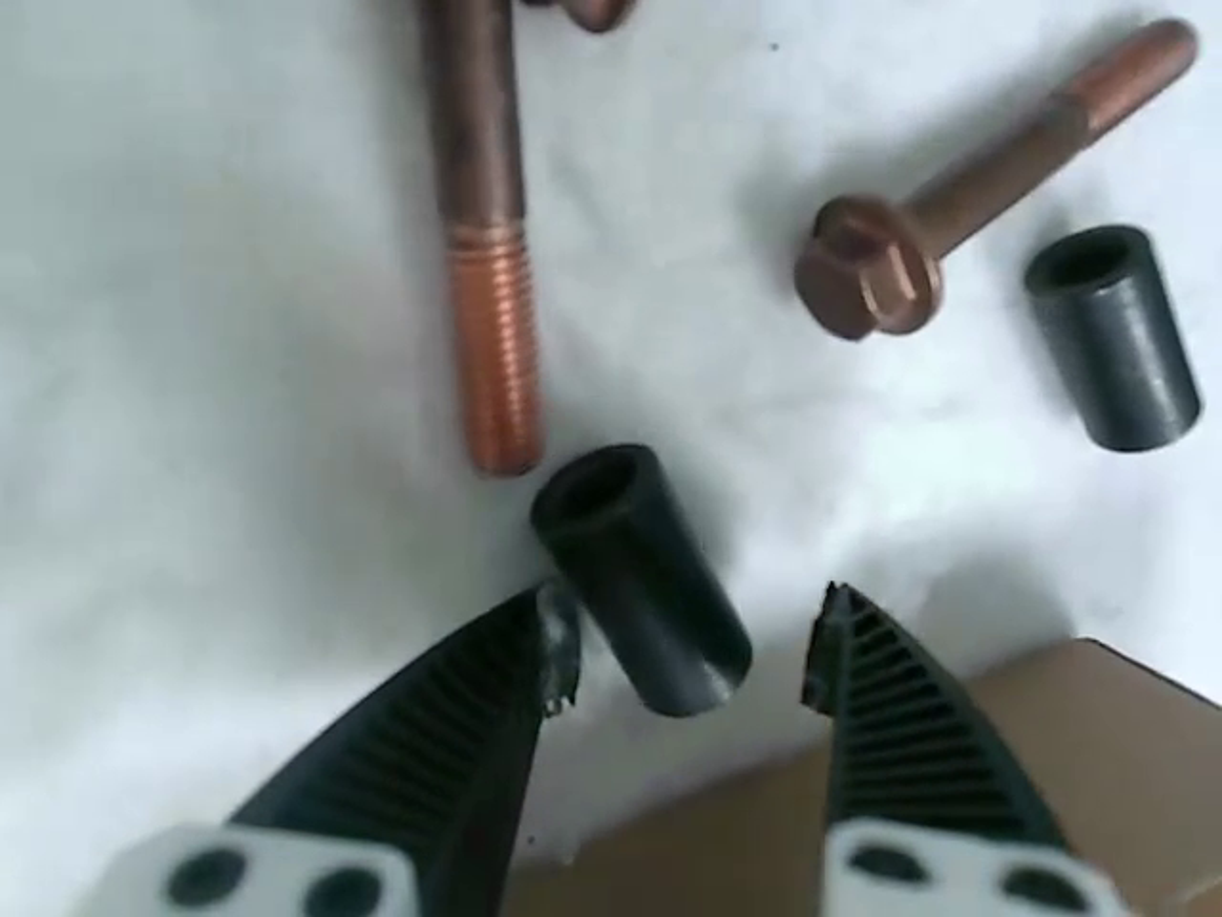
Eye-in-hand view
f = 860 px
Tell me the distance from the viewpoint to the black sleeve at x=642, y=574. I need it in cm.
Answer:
Roughly 11.1 centimeters
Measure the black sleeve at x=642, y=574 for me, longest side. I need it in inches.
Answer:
Roughly 1.6 inches
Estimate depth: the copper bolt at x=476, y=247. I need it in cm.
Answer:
Roughly 9.7 centimeters
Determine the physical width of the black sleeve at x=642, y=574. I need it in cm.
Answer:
Roughly 1.7 centimeters
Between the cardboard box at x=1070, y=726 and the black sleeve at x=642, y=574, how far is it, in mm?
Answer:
Roughly 87 millimeters
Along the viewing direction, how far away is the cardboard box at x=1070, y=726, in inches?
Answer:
Roughly 5.8 inches
